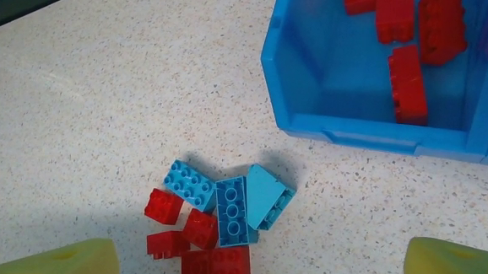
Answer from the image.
Operator: Hey, is the square red plastic brick seen at (395, 14) within 200 mm of your fingertips right now? (Y/N)
Robot: N.
Operator: What lateral offset do the fingertips have to make up to be aligned with the light blue brick seen at (268, 196)?
Robot: Right by 9 mm.
Operator: how far in front of the tool tip is the light blue brick seen at (268, 196), along the approach
Robot: 172 mm.
